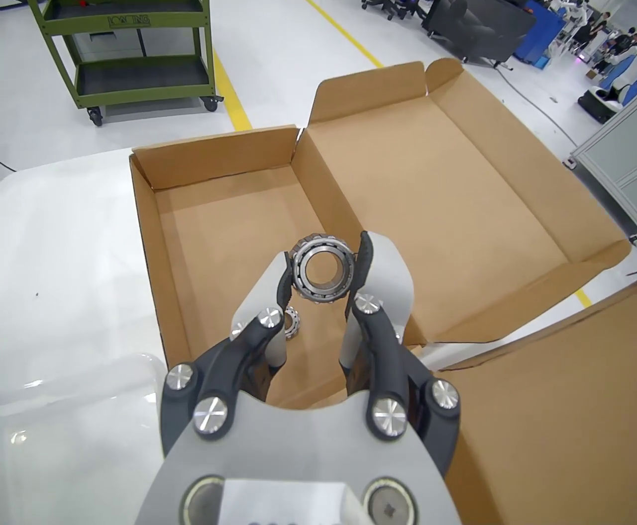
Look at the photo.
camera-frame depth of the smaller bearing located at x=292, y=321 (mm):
260
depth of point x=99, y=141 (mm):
1104
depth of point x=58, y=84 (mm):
1239
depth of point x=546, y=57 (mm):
3176
